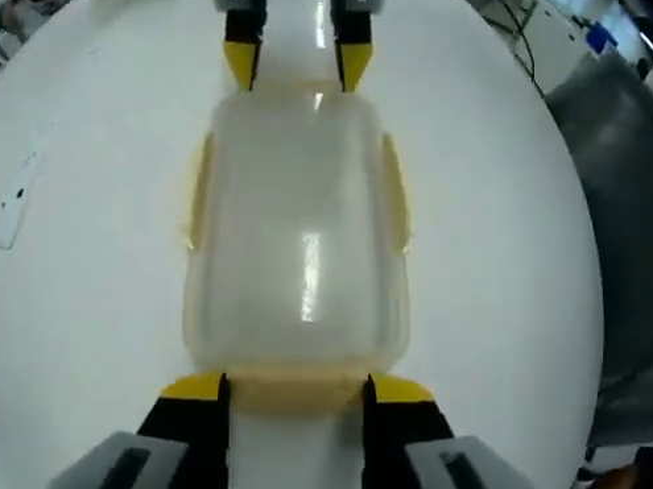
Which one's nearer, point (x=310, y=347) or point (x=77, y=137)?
point (x=310, y=347)
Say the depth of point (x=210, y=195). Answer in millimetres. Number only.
148
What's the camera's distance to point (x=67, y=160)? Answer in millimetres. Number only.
155
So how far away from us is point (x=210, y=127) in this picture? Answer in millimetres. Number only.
174
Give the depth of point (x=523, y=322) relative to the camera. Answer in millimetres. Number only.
158
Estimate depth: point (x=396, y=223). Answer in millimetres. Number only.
156
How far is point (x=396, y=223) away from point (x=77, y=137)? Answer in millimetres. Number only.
279
